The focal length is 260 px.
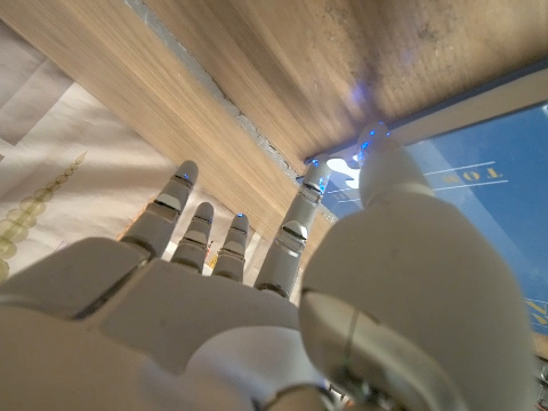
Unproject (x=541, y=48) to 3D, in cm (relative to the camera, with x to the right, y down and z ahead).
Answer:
(9.7, -5.2, 10.0)

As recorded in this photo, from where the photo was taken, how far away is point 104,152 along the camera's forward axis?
384 mm

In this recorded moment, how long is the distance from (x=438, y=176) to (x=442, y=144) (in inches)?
0.90

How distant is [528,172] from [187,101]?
0.249 m

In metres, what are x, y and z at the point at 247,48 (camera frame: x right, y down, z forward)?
(-0.017, -0.091, 0.163)

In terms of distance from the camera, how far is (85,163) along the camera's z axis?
36.8 centimetres

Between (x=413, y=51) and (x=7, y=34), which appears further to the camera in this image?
(x=7, y=34)

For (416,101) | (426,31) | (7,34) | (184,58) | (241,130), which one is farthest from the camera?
(7,34)

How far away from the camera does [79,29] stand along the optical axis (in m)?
0.238

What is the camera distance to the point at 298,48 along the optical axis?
0.480 feet

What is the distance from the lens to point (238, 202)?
450mm

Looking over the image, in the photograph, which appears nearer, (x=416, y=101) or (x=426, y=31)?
(x=426, y=31)

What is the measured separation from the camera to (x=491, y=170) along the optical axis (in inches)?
4.86

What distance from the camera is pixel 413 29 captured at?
0.114 m

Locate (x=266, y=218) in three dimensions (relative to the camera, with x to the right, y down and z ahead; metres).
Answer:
(-0.014, 0.022, 0.443)

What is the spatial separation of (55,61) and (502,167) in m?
0.472

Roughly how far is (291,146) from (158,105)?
17.0 cm

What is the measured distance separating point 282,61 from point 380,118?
0.221 feet

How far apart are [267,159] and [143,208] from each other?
0.827 ft

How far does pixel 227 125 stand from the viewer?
24.9cm

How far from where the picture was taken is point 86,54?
0.272 meters

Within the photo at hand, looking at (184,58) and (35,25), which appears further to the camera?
(35,25)

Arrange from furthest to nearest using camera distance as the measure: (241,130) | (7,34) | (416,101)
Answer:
(7,34) → (241,130) → (416,101)
